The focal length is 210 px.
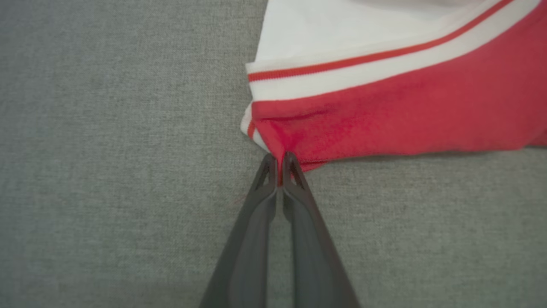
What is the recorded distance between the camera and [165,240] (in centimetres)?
9.9

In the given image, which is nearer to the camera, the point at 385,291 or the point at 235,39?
the point at 385,291

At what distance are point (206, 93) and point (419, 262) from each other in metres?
0.135

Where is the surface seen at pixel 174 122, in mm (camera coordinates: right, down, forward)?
(-51, -12, 108)

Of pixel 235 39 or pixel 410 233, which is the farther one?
pixel 235 39

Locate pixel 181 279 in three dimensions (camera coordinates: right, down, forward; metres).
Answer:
(-0.043, 0.063, 0.097)

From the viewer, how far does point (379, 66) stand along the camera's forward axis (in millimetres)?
106

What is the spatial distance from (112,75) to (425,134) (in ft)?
0.559

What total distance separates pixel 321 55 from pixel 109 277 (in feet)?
0.507

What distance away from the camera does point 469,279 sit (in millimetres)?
95

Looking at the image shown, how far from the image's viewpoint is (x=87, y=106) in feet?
0.368

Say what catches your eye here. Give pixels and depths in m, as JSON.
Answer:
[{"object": "garment", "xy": [384, 119], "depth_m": 0.101}]

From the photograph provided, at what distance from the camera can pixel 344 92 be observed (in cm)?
10.3

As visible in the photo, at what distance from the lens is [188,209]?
100 millimetres

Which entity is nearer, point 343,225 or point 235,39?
point 343,225

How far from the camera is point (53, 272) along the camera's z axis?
0.098m

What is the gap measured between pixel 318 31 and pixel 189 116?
8.3 centimetres

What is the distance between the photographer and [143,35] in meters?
0.122
